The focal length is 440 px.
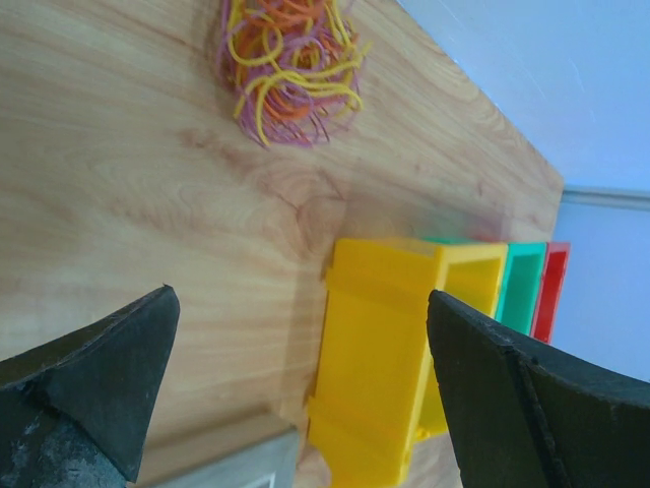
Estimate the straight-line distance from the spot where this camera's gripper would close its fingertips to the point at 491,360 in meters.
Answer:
0.067

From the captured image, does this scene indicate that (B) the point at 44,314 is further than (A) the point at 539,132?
No

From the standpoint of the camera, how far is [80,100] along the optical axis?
0.515 feet

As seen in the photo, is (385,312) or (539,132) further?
(539,132)

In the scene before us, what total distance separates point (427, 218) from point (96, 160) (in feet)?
0.953

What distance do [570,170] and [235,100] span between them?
666 mm

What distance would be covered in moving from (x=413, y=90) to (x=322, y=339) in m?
0.198

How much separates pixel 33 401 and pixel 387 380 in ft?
0.712

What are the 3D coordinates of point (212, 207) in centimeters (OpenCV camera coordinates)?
(-5.5, -1.8, 21.2)

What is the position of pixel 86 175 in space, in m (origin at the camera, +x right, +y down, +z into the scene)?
(-0.091, -0.026, 0.163)

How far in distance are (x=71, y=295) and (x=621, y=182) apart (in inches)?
32.89

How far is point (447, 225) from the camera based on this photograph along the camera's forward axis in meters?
0.431

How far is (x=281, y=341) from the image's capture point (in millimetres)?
269

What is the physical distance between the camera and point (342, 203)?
0.294 m

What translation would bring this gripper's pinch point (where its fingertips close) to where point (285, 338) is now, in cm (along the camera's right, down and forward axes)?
(-1.6, 3.9, 12.2)

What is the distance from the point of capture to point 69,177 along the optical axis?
6.23 inches

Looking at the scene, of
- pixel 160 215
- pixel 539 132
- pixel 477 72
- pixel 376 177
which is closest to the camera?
pixel 160 215

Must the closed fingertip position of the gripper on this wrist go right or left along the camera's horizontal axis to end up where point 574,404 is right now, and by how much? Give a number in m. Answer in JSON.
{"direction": "right", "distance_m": 0.049}

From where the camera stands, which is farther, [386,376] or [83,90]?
[386,376]

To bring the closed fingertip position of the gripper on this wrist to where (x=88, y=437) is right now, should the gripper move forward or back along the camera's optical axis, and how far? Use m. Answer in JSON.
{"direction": "back", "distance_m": 0.062}

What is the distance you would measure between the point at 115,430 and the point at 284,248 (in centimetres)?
16.5

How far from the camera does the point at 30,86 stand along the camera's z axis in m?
0.144

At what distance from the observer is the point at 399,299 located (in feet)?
0.842

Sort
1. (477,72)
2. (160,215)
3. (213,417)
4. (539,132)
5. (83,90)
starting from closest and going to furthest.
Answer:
(83,90)
(160,215)
(213,417)
(477,72)
(539,132)

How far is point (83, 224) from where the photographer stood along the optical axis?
0.541 ft

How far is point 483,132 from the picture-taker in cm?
46.3

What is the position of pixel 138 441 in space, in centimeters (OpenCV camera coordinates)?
(-5.1, 5.4, 11.5)
